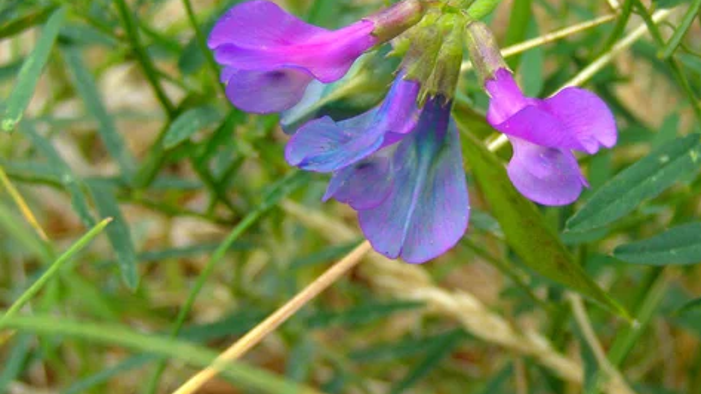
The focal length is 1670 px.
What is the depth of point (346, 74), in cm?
18.3
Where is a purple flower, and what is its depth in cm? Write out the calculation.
Position in the image: (292, 51)
Endpoints: (223, 67), (421, 15)
Size in the image = √((421 − 223)² + (67 − 15)²) = 205 px
Real size ≈ 2.2 cm
Distance from the camera = focal length × real size ÷ size in the image = 1670 × 2.2 ÷ 205 = 17.9 cm
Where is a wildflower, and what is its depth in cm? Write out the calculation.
Position in the image: (399, 154)
Endpoints: (384, 252), (423, 24)
Size in the image = √((423 − 384)² + (252 − 24)²) = 231 px
Real size ≈ 2.5 cm
Distance from the camera = focal length × real size ÷ size in the image = 1670 × 2.5 ÷ 231 = 18.1 cm
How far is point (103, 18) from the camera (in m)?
0.234
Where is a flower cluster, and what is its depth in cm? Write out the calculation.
Position in the image: (408, 119)
Endpoints: (212, 51), (583, 175)
Size in the image = √((583 − 212)² + (175 − 51)²) = 391 px
Real size ≈ 4.1 cm
Distance from the camera = focal length × real size ÷ size in the image = 1670 × 4.1 ÷ 391 = 17.5 cm
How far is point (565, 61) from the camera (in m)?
0.245
